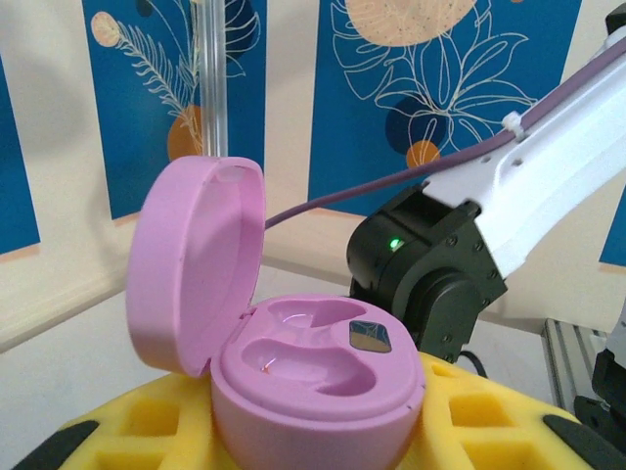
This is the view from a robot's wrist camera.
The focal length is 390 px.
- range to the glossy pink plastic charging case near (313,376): 7.5 centimetres
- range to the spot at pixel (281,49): 76.6 centimetres
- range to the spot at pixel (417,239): 20.7 centimetres
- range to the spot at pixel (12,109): 51.0 centimetres
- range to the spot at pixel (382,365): 7.1 centimetres
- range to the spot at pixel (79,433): 6.1 centimetres
